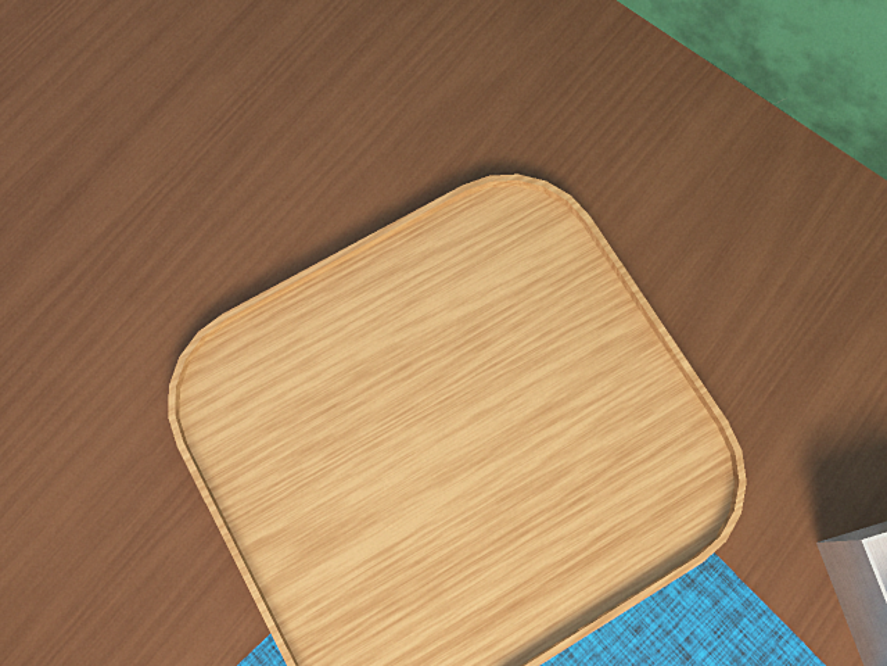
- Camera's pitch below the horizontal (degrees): 75
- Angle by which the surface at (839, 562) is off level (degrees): 90
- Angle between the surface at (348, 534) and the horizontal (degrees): 0
